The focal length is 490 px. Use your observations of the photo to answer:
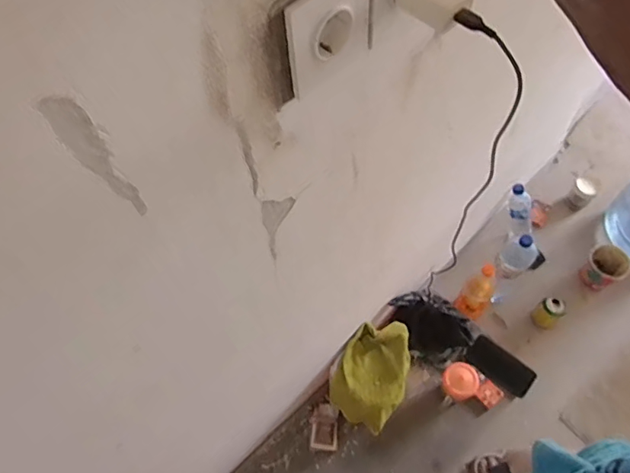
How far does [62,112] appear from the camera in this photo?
280 millimetres

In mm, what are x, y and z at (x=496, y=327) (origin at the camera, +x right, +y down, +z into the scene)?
(505, 252, 1373)

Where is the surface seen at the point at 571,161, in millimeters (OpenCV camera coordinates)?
(808, -237, 1553)

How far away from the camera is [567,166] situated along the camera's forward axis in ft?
5.17

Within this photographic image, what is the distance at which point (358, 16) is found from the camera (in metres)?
0.41

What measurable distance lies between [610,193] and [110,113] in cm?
162.2

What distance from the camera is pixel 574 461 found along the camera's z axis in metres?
0.50

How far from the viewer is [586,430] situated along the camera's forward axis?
1.22 meters

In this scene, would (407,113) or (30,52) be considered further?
(407,113)

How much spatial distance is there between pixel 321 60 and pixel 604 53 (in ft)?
0.67

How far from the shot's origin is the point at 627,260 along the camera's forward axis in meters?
1.35

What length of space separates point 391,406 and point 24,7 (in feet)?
3.34

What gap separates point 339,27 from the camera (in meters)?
0.41

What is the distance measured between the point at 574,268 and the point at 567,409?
0.42m

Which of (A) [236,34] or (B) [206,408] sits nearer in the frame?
(A) [236,34]

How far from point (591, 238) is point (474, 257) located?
13.01 inches

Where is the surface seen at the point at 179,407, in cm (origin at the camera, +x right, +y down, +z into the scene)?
(-18.5, 23.3, 67.2)

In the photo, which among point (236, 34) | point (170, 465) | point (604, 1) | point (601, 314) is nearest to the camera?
point (604, 1)

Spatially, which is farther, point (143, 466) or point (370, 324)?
point (370, 324)

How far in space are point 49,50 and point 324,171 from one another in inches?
13.04

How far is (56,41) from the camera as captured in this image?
0.26 metres

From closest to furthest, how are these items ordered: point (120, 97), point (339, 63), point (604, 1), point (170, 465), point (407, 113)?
point (604, 1) → point (120, 97) → point (339, 63) → point (407, 113) → point (170, 465)

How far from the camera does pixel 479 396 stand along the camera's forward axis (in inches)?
46.22
